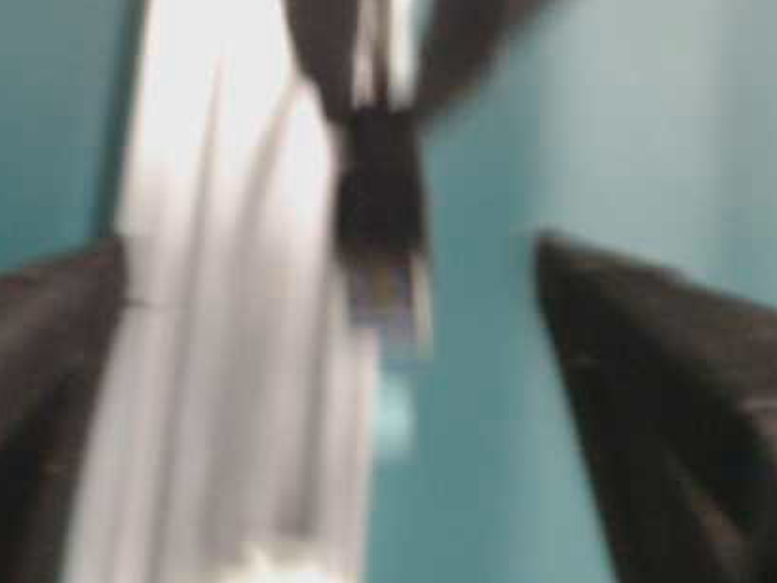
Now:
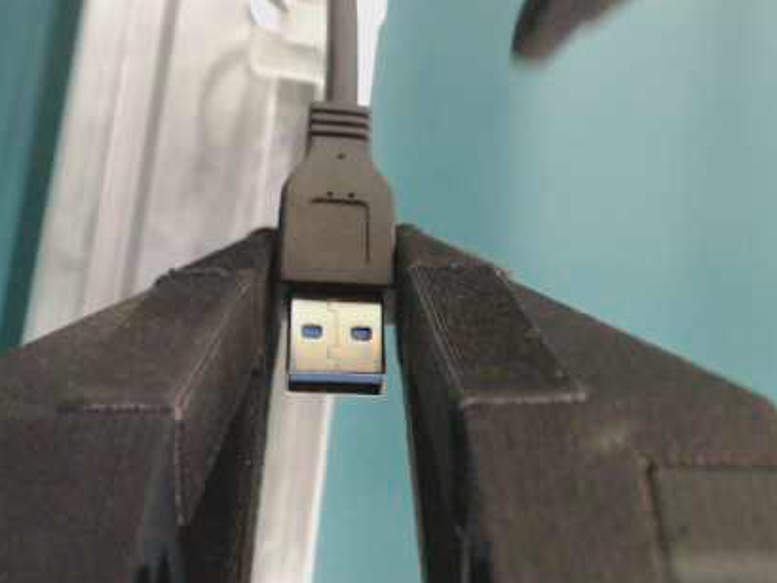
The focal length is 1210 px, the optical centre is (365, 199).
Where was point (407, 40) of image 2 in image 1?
[398, 519]
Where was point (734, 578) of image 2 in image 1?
out of view
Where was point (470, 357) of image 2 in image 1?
on the gripper
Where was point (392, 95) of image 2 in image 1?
[385, 580]
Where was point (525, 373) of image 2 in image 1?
on the gripper
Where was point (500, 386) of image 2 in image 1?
on the gripper
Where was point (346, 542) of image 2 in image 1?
out of view
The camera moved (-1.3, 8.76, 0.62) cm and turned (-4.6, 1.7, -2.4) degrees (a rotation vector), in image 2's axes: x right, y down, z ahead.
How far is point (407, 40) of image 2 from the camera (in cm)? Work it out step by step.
In image 1: (398, 519)
Lens distortion: small
With the camera's turn undone = (398, 519) rotated by (4.6, -1.7, 2.4) degrees = (351, 417)
Parallax in y = 417 - 40 = 377 px
Pixels from centre = 417 - 199 = 218 px
Depth = (focal length × move down - pixels from centre × move ahead) / parallax = (1210 × 8.76 - 218 × 0.62) / 377 = (10599.6 - 135.16) / 377 = 10464.44 / 377 = 27.8 cm
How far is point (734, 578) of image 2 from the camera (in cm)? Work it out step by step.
In image 1: out of view, so can't triangulate
Depth by eye ≈ 7.0 cm
